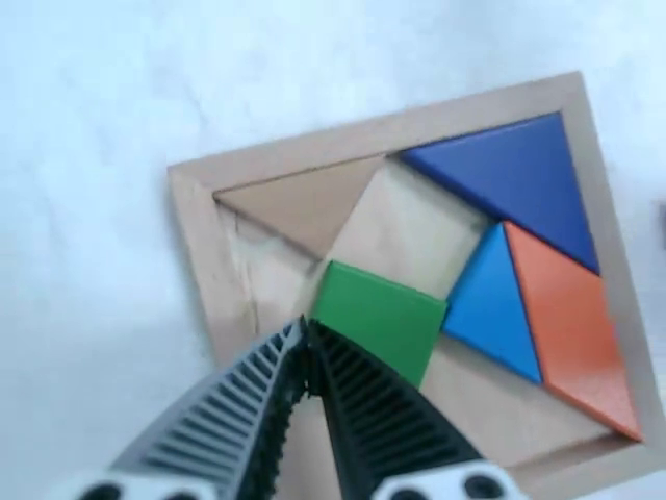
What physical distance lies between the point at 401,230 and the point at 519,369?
5.1cm

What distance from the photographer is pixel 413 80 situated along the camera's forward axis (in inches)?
5.57

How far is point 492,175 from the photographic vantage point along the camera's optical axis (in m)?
0.133

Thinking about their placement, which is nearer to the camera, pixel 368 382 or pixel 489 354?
pixel 368 382

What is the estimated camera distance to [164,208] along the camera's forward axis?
0.134 meters

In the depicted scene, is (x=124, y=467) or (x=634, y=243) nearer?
(x=124, y=467)

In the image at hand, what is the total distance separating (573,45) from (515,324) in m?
0.089

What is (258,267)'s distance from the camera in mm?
133

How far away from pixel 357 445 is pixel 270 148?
0.079 meters

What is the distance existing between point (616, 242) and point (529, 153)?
3.7 cm

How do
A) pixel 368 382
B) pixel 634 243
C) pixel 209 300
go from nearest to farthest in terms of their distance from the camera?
pixel 368 382 → pixel 209 300 → pixel 634 243

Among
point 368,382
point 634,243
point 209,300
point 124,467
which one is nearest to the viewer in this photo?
point 124,467

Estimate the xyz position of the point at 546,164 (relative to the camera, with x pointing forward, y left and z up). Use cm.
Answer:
(13.5, -6.1, 2.5)

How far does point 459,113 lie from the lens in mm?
134

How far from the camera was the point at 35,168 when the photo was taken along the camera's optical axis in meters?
0.130

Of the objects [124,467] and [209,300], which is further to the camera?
[209,300]

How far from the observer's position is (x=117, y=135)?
13.2cm

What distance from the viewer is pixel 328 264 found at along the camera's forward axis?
5.22 inches

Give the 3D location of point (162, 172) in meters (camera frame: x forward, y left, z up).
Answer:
(0.134, 0.048, 0.023)

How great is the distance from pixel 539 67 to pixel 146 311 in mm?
138

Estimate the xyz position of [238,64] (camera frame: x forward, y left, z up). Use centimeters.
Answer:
(13.6, 2.7, 5.4)

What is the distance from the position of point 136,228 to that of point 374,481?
0.307ft

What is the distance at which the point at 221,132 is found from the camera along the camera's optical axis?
13.5cm
